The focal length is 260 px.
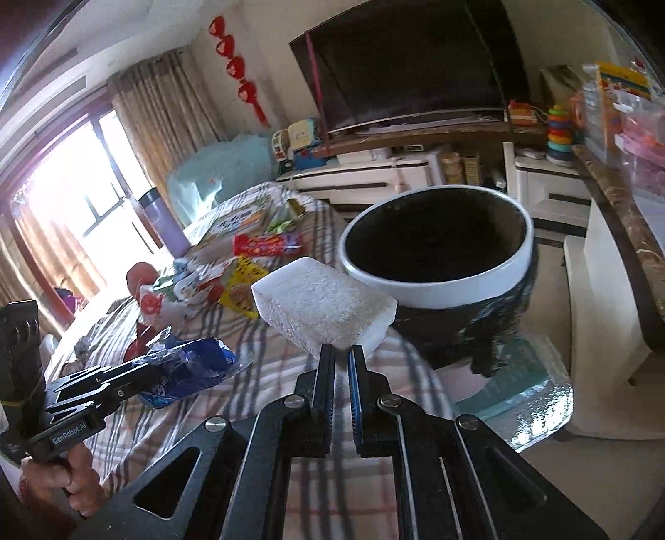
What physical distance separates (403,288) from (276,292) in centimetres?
9.0

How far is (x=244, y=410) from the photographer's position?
0.597ft

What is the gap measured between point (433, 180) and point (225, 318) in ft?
3.675

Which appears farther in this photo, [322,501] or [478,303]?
[478,303]

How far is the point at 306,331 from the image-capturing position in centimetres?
13.2

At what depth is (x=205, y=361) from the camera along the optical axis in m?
0.169

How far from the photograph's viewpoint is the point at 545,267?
698 mm

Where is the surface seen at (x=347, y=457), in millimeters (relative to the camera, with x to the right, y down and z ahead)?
(6, 105, 128)

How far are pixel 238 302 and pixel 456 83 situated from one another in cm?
125.7

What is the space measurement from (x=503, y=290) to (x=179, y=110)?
112.08 inches

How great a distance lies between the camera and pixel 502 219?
0.811 ft

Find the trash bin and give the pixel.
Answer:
(441, 283)

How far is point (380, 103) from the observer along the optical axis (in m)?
1.114

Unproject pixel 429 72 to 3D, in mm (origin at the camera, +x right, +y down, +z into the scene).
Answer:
(432, -990, 832)

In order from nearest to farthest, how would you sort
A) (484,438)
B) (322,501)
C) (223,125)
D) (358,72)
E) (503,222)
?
(484,438) → (322,501) → (503,222) → (358,72) → (223,125)

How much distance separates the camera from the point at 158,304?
0.904ft

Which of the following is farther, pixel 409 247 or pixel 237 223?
pixel 237 223

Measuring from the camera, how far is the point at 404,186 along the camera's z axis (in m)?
1.168

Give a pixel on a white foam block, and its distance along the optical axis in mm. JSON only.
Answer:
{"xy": [320, 303], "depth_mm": 142}
